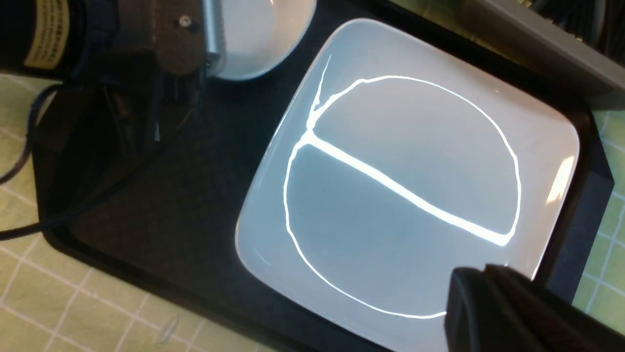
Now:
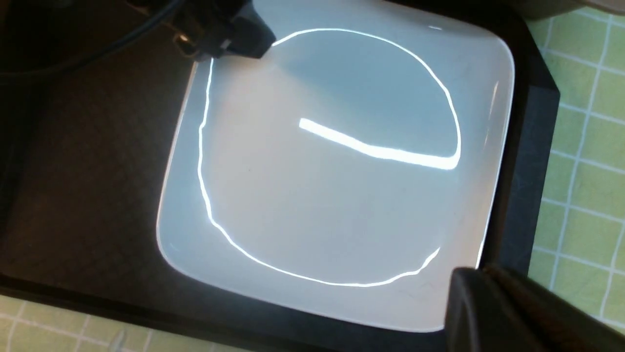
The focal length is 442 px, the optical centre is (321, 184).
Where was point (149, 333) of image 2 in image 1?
[200, 324]
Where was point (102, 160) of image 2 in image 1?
[193, 153]
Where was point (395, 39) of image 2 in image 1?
[477, 102]
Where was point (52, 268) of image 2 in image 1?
[125, 243]
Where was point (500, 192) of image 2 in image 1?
[545, 259]
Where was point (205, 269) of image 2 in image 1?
[269, 273]
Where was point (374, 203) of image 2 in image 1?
[430, 245]
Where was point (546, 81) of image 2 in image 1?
[603, 169]
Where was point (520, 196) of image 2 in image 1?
[564, 267]
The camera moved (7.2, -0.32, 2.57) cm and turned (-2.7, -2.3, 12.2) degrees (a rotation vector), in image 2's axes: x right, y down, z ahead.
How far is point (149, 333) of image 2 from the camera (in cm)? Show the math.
In image 1: (200, 324)
Lens distortion: small
With the camera's turn undone = (200, 324) rotated by (2.7, 2.3, -12.2) degrees = (250, 320)
Parallax in x = 250 - 149 = 101 px
Pixels from centre = 250 - 321 = -71 px
Depth = (focal length * move right - pixels from centre * move ahead) / parallax = (442 * 7.2 - (-71) * 2.57) / 101 = (3182.4 - (-182.47)) / 101 = 3364.87 / 101 = 33.3 cm
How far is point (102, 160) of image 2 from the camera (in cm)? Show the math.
In image 1: (193, 153)
Lens distortion: small
With the camera's turn undone = (193, 153) rotated by (2.7, 2.3, -12.2) degrees = (206, 158)
Parallax in x = 206 - 102 = 104 px
Pixels from centre = 206 - 321 = -115 px
Depth = (focal length * move right - pixels from centre * move ahead) / parallax = (442 * 7.2 - (-115) * 2.57) / 104 = (3182.4 - (-295.55)) / 104 = 3477.95 / 104 = 33.4 cm
